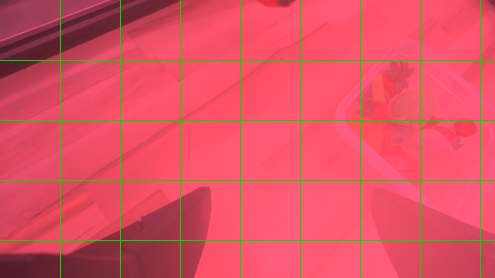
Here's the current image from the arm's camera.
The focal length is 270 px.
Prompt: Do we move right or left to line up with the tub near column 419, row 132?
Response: right

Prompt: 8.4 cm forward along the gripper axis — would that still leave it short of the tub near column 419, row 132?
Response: yes

